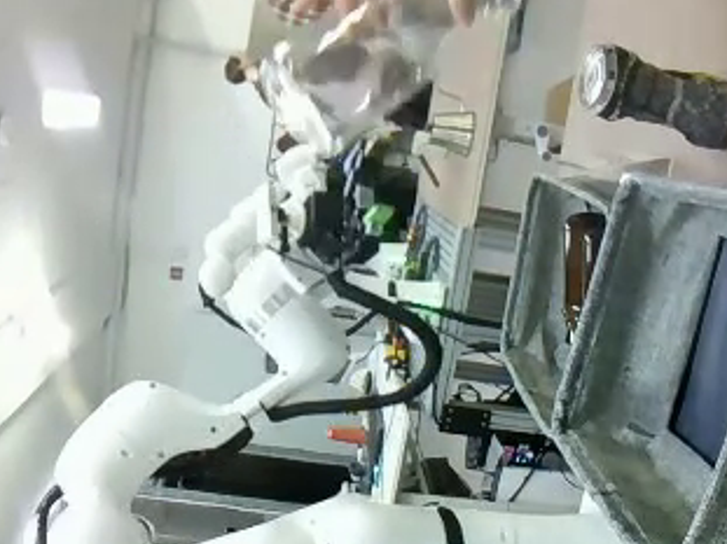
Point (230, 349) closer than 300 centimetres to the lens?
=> no
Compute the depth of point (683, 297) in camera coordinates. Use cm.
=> roughly 65.2 centimetres
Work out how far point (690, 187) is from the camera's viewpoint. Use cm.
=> roughly 53.7 centimetres
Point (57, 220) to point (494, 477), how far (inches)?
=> roughly 119.3 inches
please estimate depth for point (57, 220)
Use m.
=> roughly 4.493 metres
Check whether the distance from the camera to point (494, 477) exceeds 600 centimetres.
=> no
